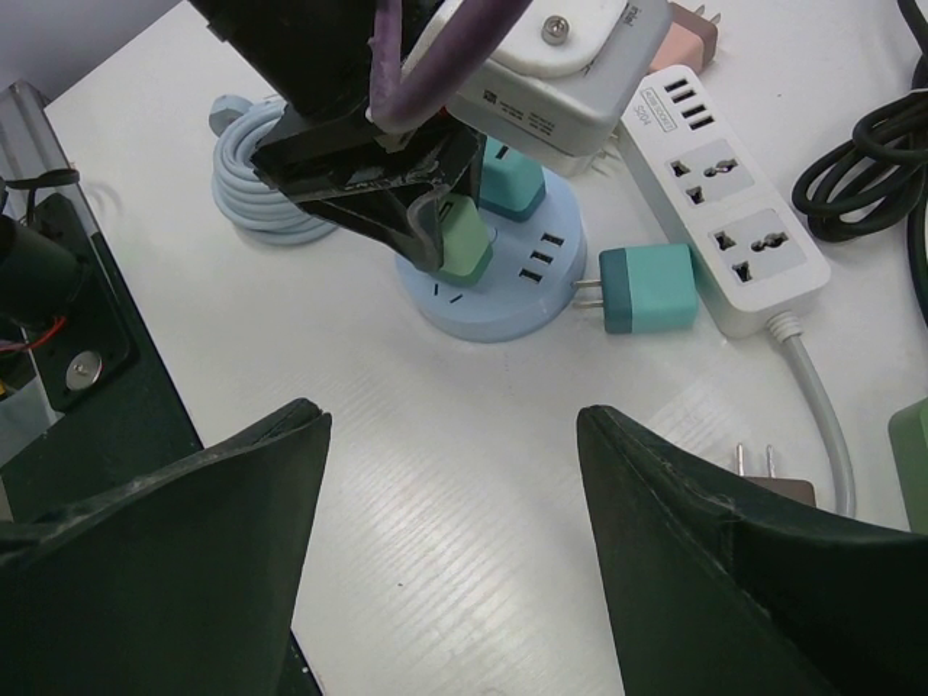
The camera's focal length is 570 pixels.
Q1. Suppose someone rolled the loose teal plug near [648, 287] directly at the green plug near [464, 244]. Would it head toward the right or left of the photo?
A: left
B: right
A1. A

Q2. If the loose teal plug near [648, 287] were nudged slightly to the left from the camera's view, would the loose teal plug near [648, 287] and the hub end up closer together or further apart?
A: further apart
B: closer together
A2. B

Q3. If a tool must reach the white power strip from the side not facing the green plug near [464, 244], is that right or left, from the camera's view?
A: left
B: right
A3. B

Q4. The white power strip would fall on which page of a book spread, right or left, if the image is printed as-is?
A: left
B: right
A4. B

